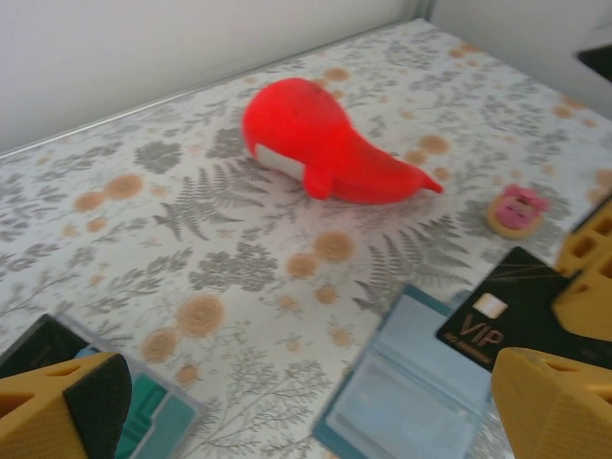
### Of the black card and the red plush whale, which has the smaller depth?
black card

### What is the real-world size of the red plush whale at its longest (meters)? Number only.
0.179

